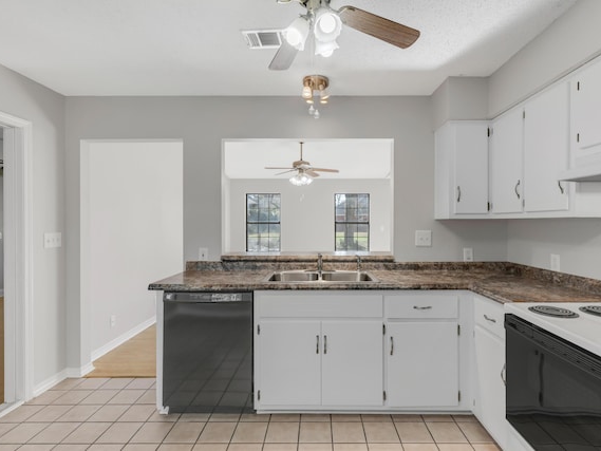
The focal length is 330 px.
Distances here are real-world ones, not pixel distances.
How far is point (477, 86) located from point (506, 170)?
712 mm

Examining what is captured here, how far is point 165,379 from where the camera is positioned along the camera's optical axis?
7.20 ft

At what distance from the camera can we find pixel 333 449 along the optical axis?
6.07 ft

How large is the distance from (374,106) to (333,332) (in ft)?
6.03

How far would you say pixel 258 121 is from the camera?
2780 millimetres

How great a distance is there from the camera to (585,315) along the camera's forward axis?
1375 millimetres

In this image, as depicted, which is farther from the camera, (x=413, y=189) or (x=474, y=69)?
(x=413, y=189)

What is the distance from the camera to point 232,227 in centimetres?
806

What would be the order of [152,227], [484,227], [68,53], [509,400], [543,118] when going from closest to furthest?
[509,400] < [543,118] < [68,53] < [484,227] < [152,227]

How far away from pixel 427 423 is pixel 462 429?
0.20m

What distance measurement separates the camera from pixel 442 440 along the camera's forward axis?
190cm

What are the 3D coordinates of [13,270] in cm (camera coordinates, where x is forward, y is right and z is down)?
(246, -205, 33)

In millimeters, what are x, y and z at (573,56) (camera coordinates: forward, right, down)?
(1607, 1377, -853)

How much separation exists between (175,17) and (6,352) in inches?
102

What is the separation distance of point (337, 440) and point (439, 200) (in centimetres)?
186

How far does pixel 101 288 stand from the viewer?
3352mm

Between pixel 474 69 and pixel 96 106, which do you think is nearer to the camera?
pixel 474 69

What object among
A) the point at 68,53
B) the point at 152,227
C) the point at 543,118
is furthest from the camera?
the point at 152,227

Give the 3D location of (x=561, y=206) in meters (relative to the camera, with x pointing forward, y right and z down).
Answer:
(1.69, 1.39, -0.10)

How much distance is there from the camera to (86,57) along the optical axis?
220 centimetres

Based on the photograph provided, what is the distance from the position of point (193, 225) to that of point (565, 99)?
2628mm

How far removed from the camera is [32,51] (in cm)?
214
